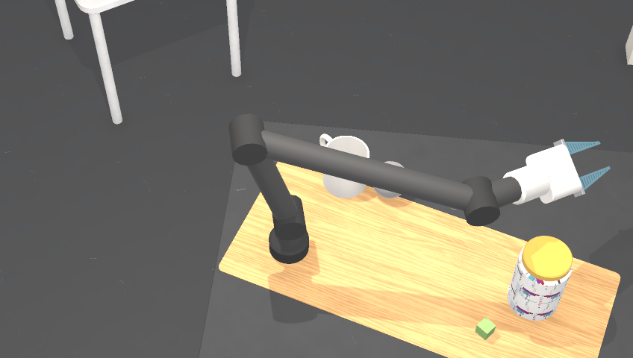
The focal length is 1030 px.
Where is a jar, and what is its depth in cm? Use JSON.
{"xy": [540, 277], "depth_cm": 160.9}
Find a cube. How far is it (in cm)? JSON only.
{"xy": [485, 328], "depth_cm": 167.8}
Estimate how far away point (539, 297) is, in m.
1.648
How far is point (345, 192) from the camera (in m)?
1.842
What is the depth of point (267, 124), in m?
1.960
